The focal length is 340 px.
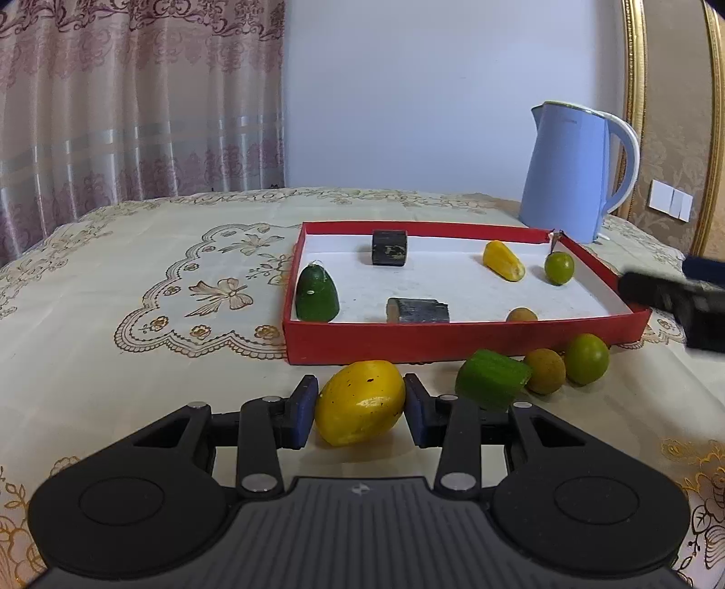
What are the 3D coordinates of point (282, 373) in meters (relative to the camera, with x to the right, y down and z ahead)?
(-0.049, 0.045, 0.205)

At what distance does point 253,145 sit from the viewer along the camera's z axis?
47.09 inches

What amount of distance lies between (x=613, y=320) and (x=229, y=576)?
286mm

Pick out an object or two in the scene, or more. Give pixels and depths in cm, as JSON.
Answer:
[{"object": "green chunk", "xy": [491, 378], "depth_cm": 17.0}, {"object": "yellow fruit", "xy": [360, 400], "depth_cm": 12.8}, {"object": "red tray", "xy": [453, 338], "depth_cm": 20.6}, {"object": "brown fruit", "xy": [545, 377], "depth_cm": 18.3}, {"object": "tabletop", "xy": [135, 362], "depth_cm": 19.9}, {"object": "lime", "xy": [585, 359], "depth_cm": 18.9}]

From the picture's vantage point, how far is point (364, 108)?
3.713ft

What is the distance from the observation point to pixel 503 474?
0.454ft

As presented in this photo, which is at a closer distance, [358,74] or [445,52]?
[445,52]

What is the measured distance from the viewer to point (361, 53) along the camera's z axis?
1.021 meters

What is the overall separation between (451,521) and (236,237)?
0.416 metres

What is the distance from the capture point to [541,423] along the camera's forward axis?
8.2 centimetres

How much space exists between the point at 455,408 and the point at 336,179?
132.0cm

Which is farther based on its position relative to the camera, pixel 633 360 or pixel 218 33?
pixel 218 33

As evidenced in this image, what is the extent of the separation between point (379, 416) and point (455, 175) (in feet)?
3.930

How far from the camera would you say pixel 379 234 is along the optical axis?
0.323 meters

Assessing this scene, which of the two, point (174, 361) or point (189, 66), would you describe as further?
point (189, 66)

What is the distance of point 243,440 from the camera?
74 mm

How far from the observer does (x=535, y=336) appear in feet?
0.691

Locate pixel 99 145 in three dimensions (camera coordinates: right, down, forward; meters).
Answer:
(-0.683, -0.407, 0.620)
